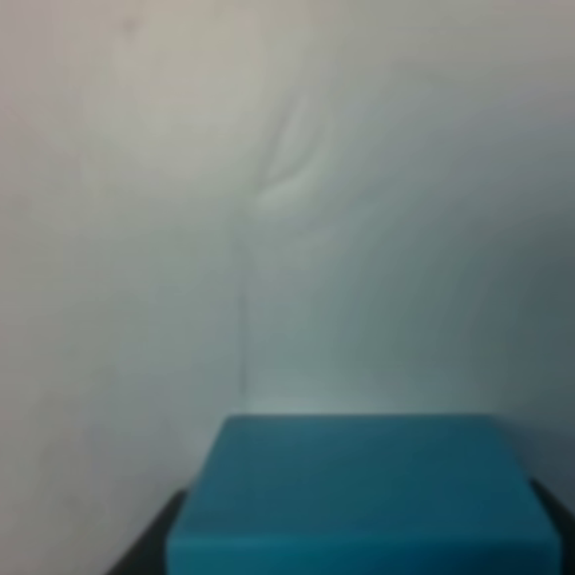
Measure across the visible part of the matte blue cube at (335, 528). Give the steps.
True span ~ 4.3 cm
Endpoints: (173, 528), (552, 528)
Apparent span = 552 - 173 = 379 px
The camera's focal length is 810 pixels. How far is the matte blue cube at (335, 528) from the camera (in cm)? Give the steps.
Depth = focal length * true span / apparent span = 810 * 4.3 / 379 = 9.2 cm
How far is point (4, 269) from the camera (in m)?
0.112
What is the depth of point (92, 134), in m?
0.108
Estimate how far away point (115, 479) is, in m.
0.118
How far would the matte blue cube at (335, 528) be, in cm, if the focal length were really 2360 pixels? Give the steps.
Depth = focal length * true span / apparent span = 2360 * 4.3 / 379 = 26.8 cm
